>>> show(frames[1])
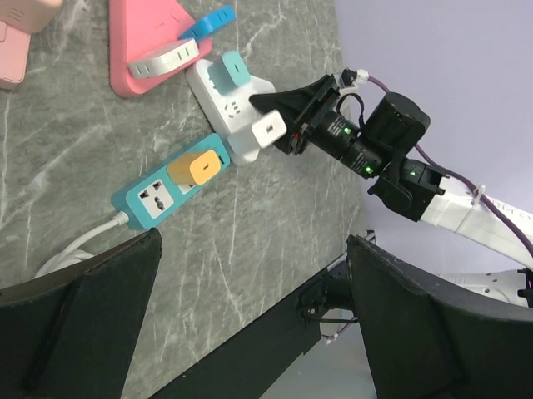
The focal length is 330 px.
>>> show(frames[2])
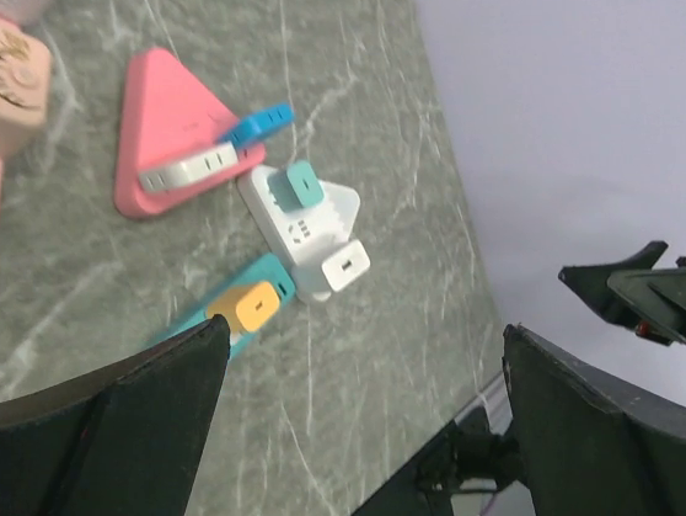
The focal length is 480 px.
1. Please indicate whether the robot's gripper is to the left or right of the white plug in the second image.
right
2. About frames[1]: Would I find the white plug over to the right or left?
left
